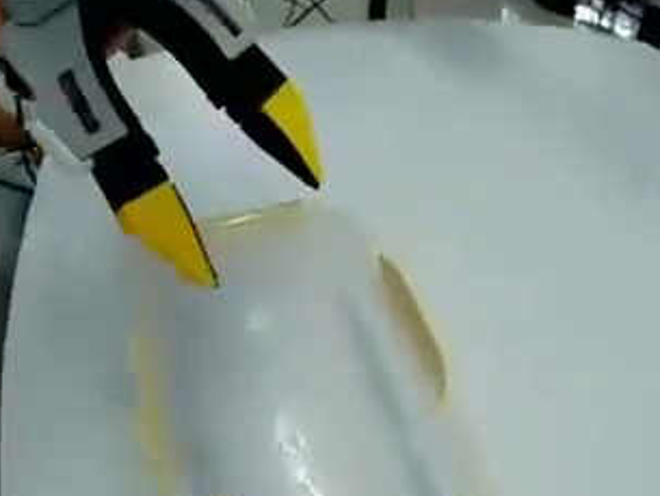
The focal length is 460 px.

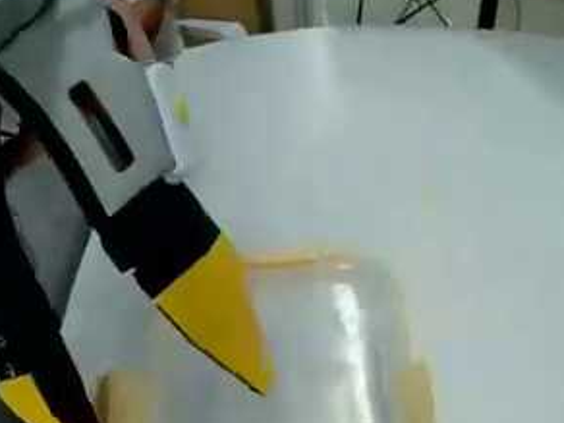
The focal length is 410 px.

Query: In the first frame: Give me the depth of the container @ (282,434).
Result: 0.217 metres, roughly.
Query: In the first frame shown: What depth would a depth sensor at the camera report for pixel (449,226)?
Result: Around 0.329 metres.
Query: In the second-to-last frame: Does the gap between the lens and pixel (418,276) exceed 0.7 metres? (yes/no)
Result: No
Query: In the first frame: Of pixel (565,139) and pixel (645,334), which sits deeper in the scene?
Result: Pixel (565,139), I'd say.
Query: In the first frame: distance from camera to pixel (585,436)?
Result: Looks like 0.213 metres.
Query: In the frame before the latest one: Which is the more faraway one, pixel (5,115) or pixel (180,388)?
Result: Pixel (5,115) is further away.
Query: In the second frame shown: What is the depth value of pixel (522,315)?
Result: 0.220 metres.
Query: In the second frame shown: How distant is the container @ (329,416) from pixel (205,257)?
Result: About 0.145 metres, straight-line.
